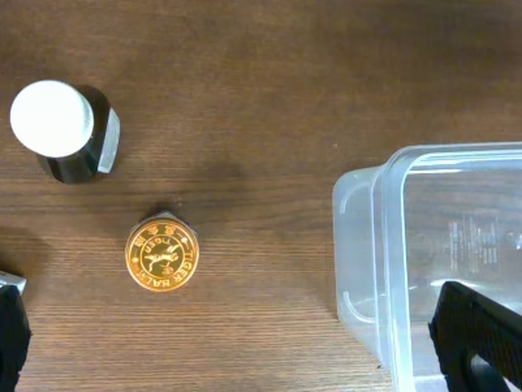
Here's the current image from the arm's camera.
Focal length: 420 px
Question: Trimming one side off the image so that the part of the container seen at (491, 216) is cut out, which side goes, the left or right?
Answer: right

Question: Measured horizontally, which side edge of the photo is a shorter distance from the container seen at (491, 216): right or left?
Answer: right

